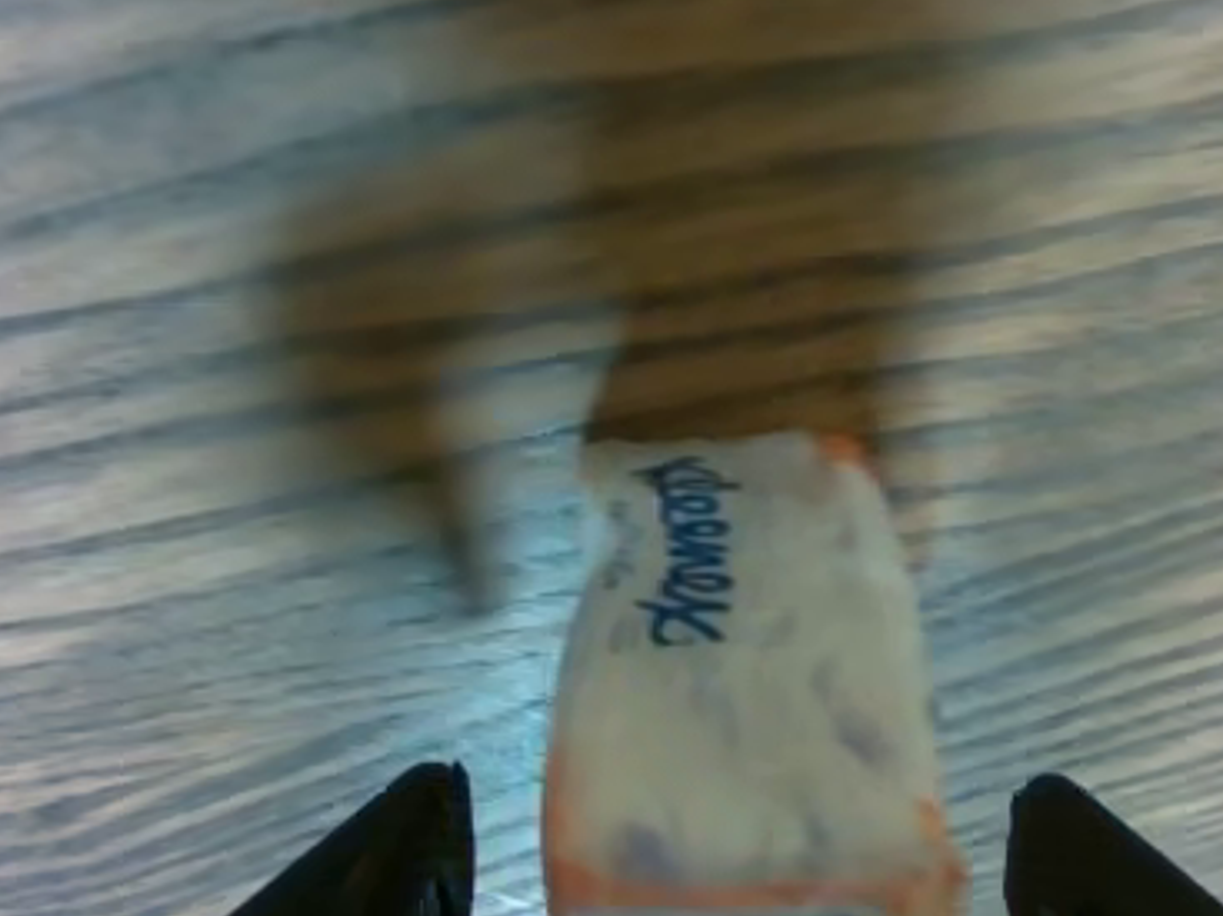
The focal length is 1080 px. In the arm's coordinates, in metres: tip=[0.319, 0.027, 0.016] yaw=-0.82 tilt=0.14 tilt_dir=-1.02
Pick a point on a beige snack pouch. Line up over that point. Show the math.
Beige snack pouch: pixel (754, 877)
Spot straight below the gripper: (719, 658)
Offset right in the image ≈ -0.002 m
Offset up in the image ≈ 0.014 m (as if seen from straight overhead; perspective puts the point's pixel below the landing spot)
Image right, in the arm's axes = (cos(yaw), sin(yaw)) = (cos(-0.82), sin(-0.82)) = (0.682, -0.731)
Image up, in the arm's axes = (-sin(yaw), cos(yaw)) = (0.731, 0.682)
Move = offset right × image right + offset up × image up = -0.002 × (0.682, -0.731) + 0.014 × (0.731, 0.682) = (0.009, 0.011) m
New position = tip + move = (0.319, 0.027) + (0.009, 0.011) = (0.328, 0.038) m
Length of the move = √(0.009² + 0.011²) = 0.014 m
Lined up to begin with (within 0.02 m)? 0.014 < 0.02, so yes
